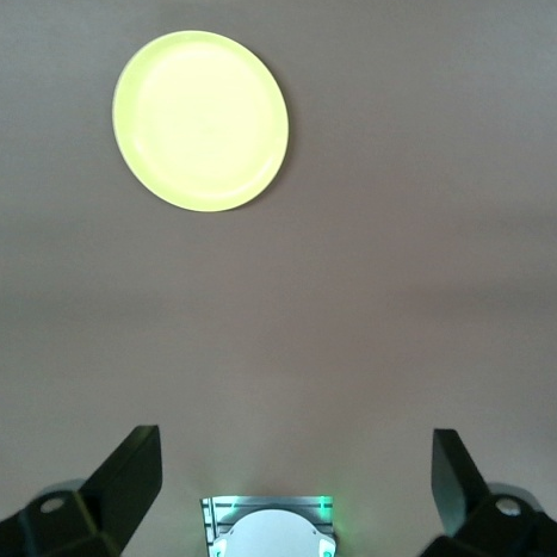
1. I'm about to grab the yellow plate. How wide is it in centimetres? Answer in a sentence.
The true width of the yellow plate is 18.8 centimeters.
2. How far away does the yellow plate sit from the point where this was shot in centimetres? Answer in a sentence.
The yellow plate is at a depth of 50.5 centimeters.
